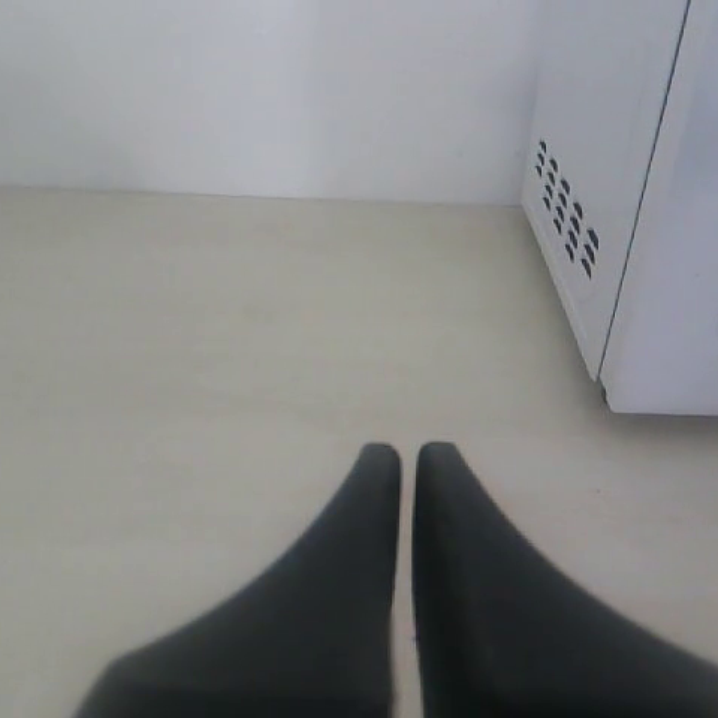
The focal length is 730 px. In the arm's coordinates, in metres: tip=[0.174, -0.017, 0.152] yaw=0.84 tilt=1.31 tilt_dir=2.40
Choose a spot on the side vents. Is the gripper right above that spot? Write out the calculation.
Side vents: at (569, 207)
Going straight down, the gripper lands: below the picture
Error right in the picture ≈ 0.105 m
Error up in the picture ≈ 0.370 m
Picture right, in the arm's axes = (cos(yaw), sin(yaw)) = (cos(0.84), sin(0.84)) = (0.667, 0.745)
Picture up, in the arm's axes = (-sin(yaw), cos(yaw)) = (-0.745, 0.667)
Move = error right * picture right + error up * picture up = 0.105 * (0.667, 0.745) + 0.370 * (-0.745, 0.667) = (-0.206, 0.325) m
Target = tip + move = (0.174, -0.017) + (-0.206, 0.325) = (-0.032, 0.308) m
Distance to move = sqrt((-0.206)^2 + 0.325^2) = 0.385 m
Lined up (within 0.02 m)? 0.385 >= 0.02, so no
